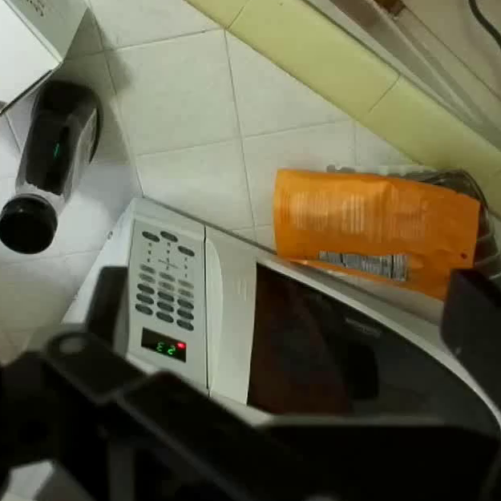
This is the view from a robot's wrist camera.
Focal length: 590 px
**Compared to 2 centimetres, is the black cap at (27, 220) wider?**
Yes

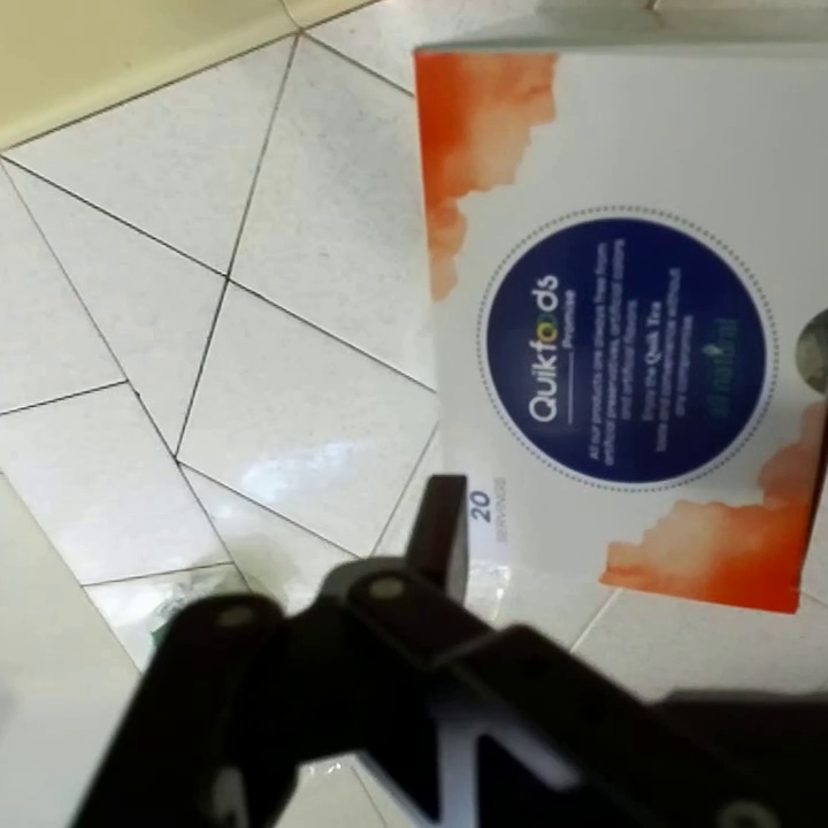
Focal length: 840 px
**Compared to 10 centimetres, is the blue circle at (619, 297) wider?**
No

